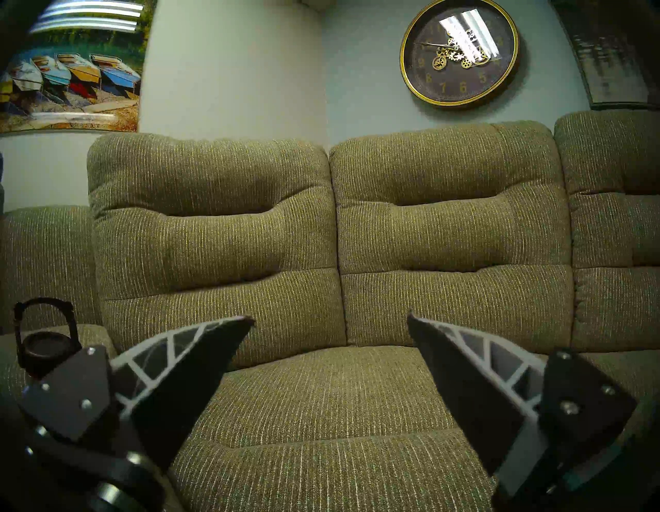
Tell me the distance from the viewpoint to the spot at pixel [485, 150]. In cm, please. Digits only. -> 66.2
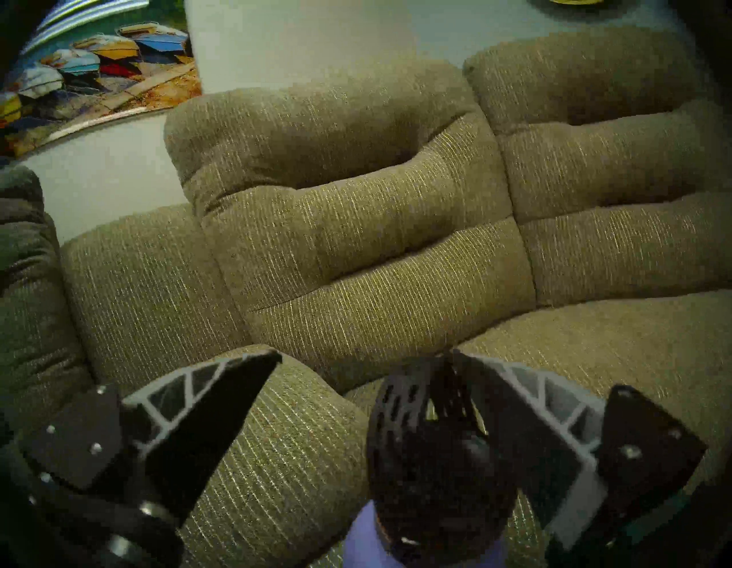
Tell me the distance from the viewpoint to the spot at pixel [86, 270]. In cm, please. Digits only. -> 43.3
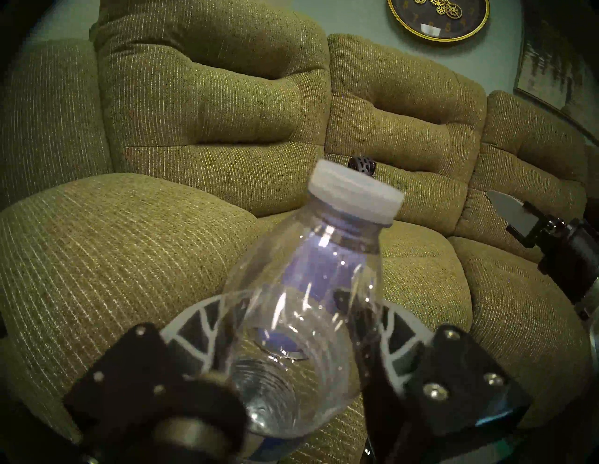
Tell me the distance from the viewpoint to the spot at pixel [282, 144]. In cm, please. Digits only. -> 70.1
